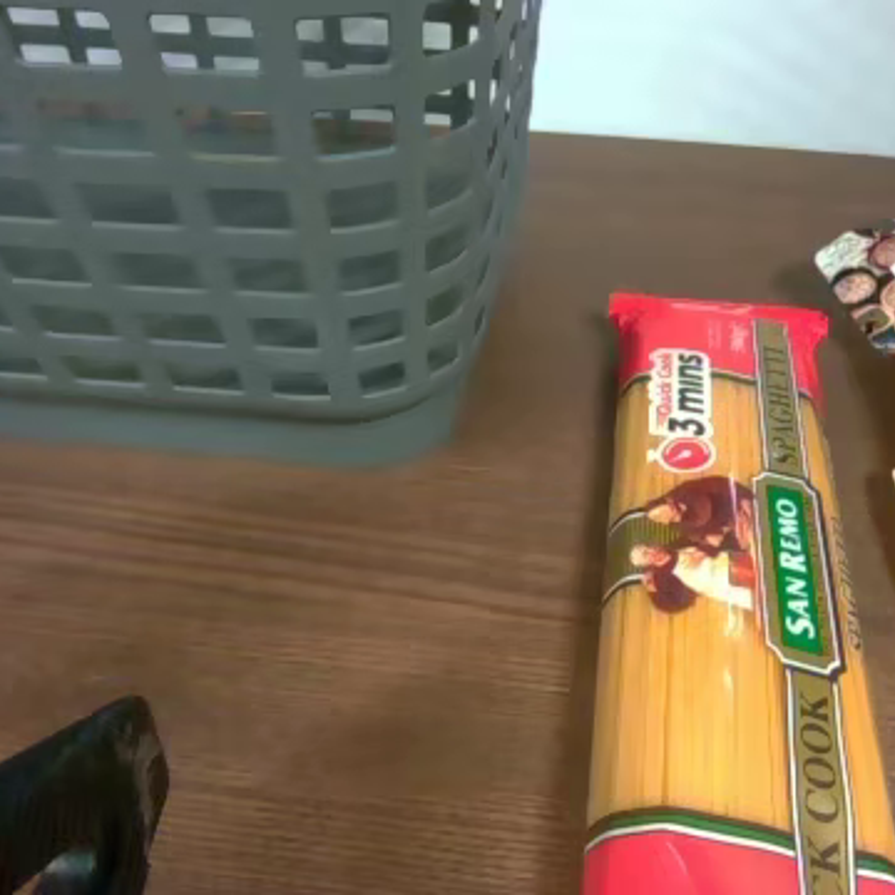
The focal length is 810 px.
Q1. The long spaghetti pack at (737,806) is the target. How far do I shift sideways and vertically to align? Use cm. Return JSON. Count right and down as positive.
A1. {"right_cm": 4.4, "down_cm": 9.5}

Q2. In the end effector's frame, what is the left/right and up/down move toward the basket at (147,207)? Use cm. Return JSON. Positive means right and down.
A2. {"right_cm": -12.2, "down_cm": -3.7}

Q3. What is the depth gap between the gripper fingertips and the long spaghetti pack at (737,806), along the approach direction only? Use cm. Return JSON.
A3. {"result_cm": 7.5}

